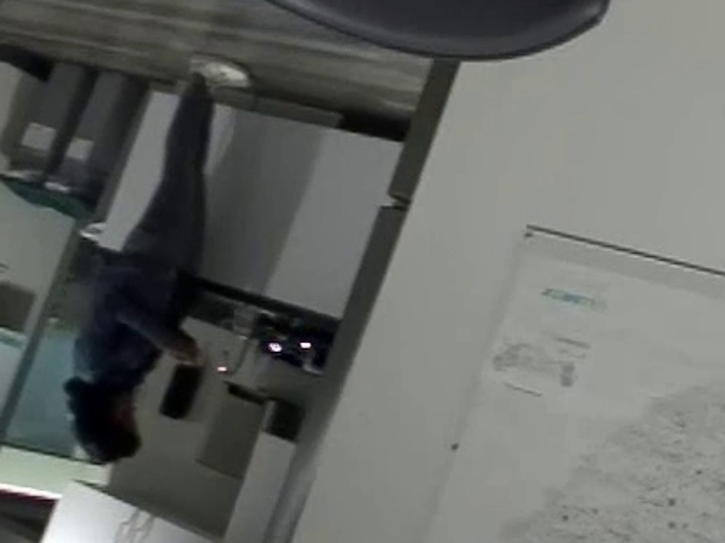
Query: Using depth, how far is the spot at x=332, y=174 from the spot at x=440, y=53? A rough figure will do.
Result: 3.5 m.
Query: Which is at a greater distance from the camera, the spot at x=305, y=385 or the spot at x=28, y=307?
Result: The spot at x=28, y=307.
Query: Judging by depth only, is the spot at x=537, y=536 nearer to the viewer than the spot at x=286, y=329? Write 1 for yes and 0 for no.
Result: 1
